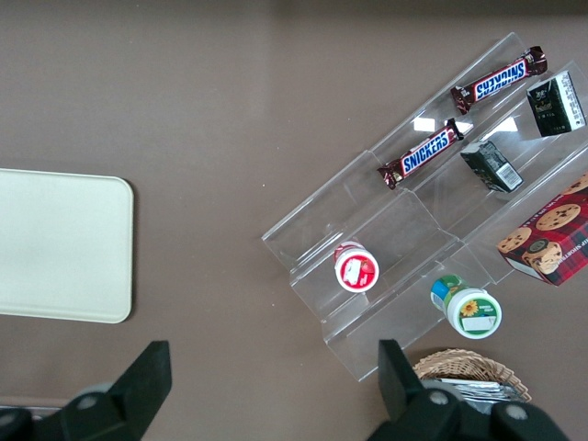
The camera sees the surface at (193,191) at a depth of 602 millimetres.
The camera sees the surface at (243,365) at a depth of 635 millimetres.
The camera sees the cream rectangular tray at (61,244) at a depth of 626 millimetres.
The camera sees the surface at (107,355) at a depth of 649 millimetres.
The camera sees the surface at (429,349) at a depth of 613 millimetres.
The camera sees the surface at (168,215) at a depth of 609 millimetres.
